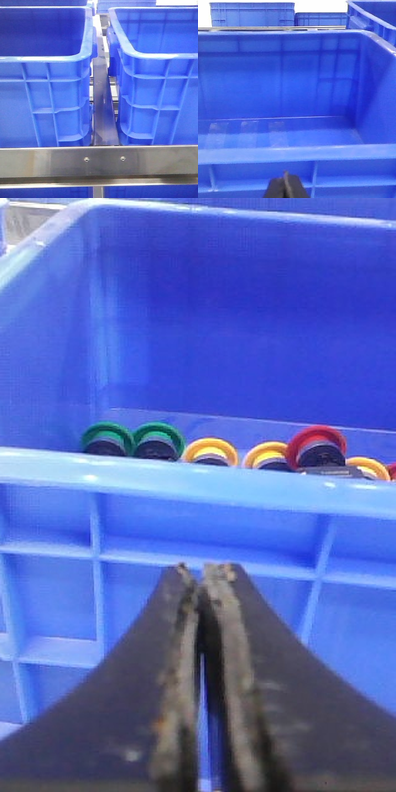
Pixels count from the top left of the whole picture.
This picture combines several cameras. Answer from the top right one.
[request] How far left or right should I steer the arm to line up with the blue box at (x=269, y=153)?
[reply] 0.8 cm left
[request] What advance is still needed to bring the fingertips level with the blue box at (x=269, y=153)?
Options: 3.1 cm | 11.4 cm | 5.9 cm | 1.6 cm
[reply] 5.9 cm
